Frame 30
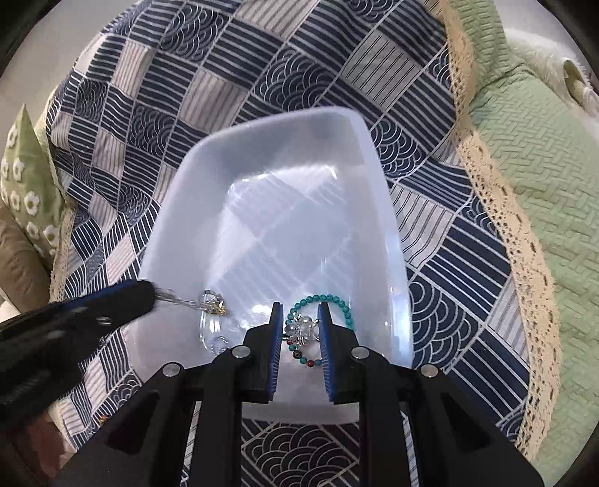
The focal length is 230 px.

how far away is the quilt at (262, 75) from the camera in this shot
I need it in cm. 20.2
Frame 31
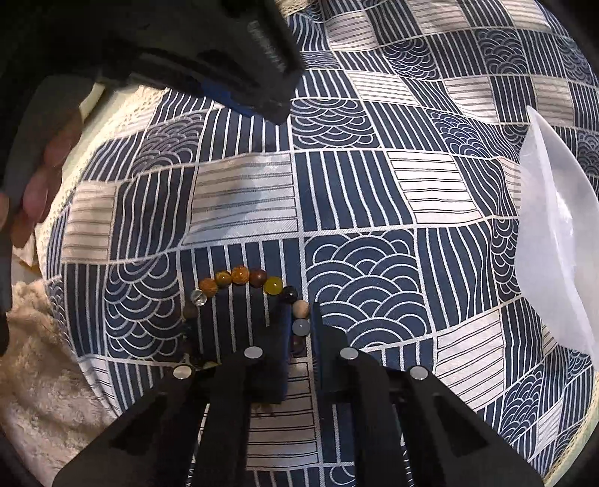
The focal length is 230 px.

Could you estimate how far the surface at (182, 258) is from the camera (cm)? 13.2
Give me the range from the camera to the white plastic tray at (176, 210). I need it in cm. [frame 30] 21.4
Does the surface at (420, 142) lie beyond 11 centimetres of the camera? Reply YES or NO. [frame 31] YES
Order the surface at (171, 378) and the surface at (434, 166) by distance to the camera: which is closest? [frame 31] surface at (171, 378)
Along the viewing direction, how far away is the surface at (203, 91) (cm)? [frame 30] 21.1
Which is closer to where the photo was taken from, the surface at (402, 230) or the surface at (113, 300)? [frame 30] surface at (113, 300)
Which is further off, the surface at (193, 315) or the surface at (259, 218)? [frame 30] surface at (259, 218)
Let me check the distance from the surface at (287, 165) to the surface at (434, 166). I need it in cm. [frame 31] 12.5
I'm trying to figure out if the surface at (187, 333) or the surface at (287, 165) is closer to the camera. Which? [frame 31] surface at (187, 333)
